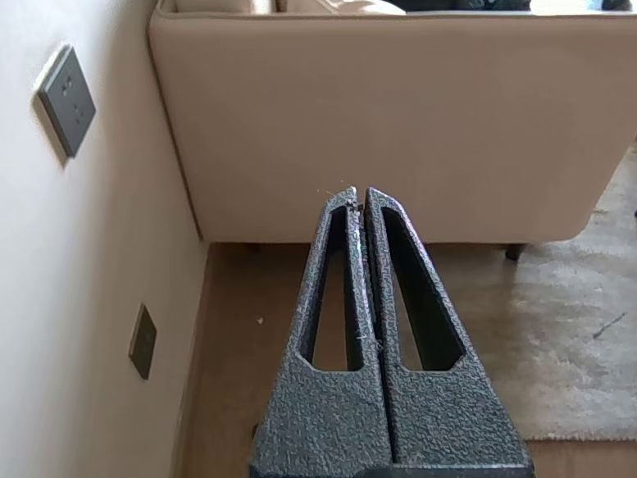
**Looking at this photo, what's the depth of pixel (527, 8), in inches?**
46.5 in

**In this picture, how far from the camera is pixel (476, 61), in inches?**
32.7 in

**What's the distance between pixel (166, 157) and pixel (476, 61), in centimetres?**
52.9 cm

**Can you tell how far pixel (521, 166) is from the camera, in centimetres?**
100.4 cm

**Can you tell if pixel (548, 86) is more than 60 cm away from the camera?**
yes

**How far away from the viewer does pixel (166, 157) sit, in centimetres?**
90.5 cm

